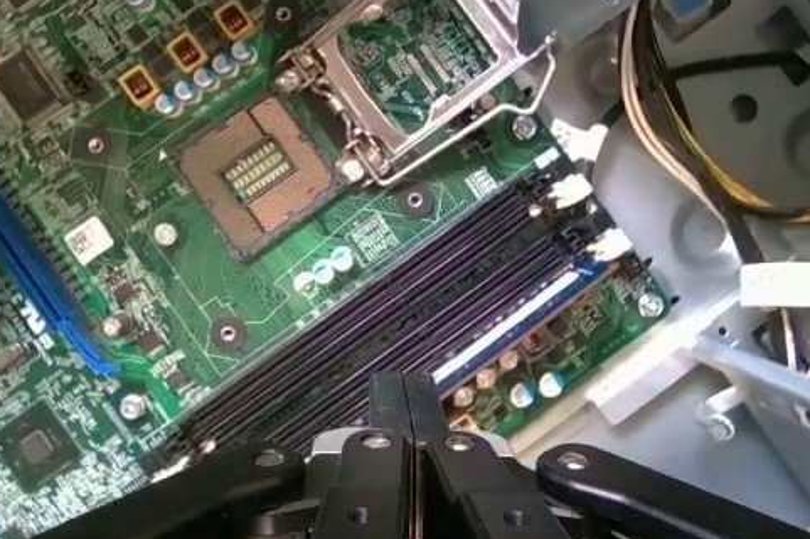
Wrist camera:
> Is the motherboard at <37, 285> on the right-hand or left-hand side of the white latch in this picture?
left
> At a 2.3 cm opening, is the open processor socket too wide for the gripper fingers? Reply YES or NO.
YES
> Toward the open processor socket: must the motherboard at <37, 285> shift left or right in the frame?
right
> The ram doesn't move. Which direction in the frame, up or down, does the open processor socket have to travel to reach it?
down
> To get the open processor socket to the motherboard at <37, 285>, which way does it have to go in the frame: down or up?
down
> The motherboard at <37, 285> is where the ram has to end up. Which way does it move, left or right?
left
